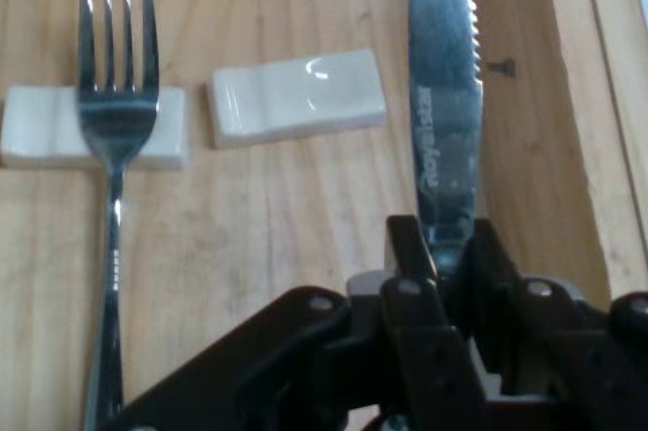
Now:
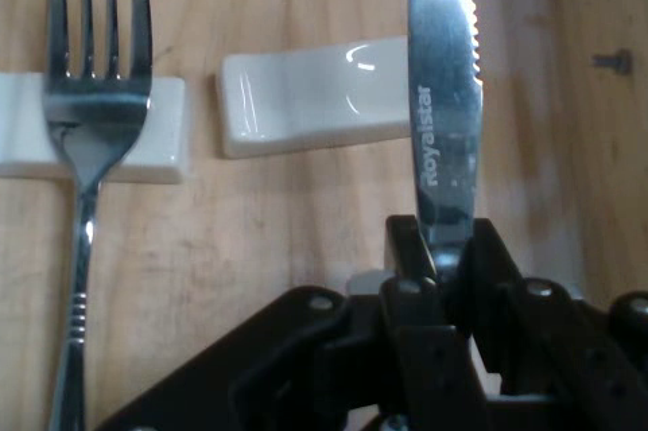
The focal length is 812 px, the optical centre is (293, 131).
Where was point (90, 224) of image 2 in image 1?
[118, 201]
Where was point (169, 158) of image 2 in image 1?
[174, 149]
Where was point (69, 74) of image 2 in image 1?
[96, 87]
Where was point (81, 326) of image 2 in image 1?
[115, 279]
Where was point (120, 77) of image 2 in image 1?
[135, 88]
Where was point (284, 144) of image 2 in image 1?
[261, 137]
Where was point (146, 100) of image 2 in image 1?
[155, 105]
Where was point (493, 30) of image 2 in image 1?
hidden
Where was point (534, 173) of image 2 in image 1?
hidden
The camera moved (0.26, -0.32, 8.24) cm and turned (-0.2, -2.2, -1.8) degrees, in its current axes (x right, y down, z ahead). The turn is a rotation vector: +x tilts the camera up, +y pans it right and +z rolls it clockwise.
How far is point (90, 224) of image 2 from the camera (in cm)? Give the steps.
Same point in image 1: (118, 201)
Lens distortion: small
Corrected for the turn = (118, 201) rotated by (0.2, 2.2, 1.8) degrees = (148, 193)
Disparity in x = 148 - 90 = 58 px
Pixels from centre = 148 - 293 = -145 px
Depth = (focal length * move right - pixels from centre * move ahead) / disparity = (812 * 0.26 - (-145) * 8.24) / 58 = (211.12 - (-1194.8)) / 58 = 1405.92 / 58 = 24.2 cm
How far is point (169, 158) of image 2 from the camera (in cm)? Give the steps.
Same point in image 1: (174, 149)
Lens distortion: small
Corrected for the turn = (174, 149) rotated by (0.2, 2.2, 1.8) degrees = (205, 143)
Disparity in x = 205 - 169 = 36 px
Pixels from centre = 205 - 293 = -88 px
Depth = (focal length * move right - pixels from centre * move ahead) / disparity = (812 * 0.26 - (-88) * 8.24) / 36 = (211.12 - (-725.12)) / 36 = 936.24 / 36 = 26.0 cm
